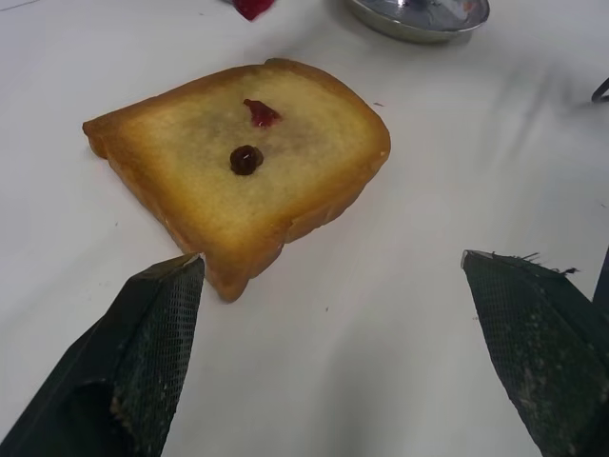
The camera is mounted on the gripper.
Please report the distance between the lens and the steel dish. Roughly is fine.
Around 0.33 metres.

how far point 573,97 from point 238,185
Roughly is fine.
Around 0.30 metres.

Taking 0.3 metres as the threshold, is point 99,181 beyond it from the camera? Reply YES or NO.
NO.

